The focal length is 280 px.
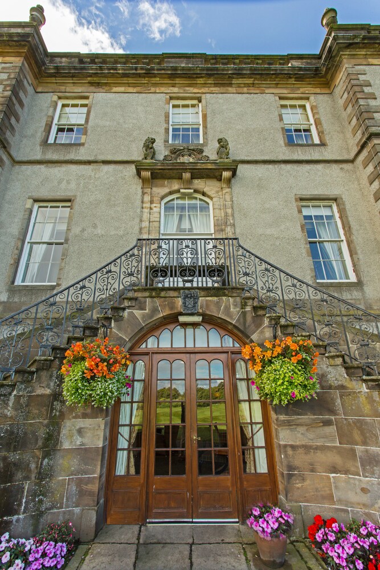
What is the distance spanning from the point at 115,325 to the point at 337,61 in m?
10.8

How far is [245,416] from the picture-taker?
505 cm

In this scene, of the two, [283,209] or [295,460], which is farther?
[283,209]

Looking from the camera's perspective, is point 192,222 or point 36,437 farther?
point 192,222

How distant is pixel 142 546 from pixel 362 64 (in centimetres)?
1322

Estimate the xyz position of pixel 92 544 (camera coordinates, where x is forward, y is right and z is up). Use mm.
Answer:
(3971, -1373, -3656)

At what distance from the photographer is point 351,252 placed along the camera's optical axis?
24.2 feet

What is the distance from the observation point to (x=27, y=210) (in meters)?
7.74

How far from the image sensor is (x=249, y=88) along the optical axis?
963 centimetres

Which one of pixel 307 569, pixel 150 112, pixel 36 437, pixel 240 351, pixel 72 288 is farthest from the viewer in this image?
pixel 150 112

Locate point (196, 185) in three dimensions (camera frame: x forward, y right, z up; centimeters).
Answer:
(816, 20, 288)

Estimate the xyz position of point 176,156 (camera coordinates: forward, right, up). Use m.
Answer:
(8.34, -0.40, 3.80)

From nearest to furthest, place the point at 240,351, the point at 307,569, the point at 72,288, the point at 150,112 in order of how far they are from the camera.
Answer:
the point at 307,569 → the point at 240,351 → the point at 72,288 → the point at 150,112

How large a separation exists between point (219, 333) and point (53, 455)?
3335 millimetres

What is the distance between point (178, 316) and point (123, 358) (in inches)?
51.5

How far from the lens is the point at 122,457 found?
4828 mm

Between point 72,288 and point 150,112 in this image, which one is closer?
point 72,288

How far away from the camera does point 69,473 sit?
4262mm

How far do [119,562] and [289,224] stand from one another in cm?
752

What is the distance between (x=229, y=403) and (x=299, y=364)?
154 centimetres

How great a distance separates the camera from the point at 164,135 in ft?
29.1

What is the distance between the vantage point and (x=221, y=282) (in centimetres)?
609

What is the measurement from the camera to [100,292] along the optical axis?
6.52 meters
